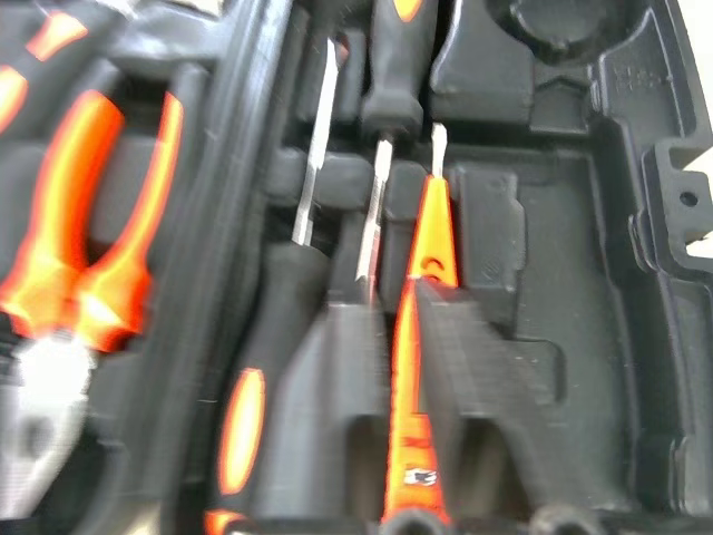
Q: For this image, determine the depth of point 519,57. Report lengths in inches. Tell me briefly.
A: The camera sees point 519,57 at a depth of 6in.
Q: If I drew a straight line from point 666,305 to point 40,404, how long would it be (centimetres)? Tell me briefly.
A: The real-world distance between point 666,305 and point 40,404 is approximately 18cm.
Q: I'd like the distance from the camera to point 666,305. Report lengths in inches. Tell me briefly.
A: Looking through the camera, point 666,305 is about 5in away.
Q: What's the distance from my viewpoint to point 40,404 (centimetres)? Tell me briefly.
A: The camera is separated from point 40,404 by 12cm.
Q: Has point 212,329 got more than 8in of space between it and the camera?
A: no
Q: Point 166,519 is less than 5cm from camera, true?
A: no
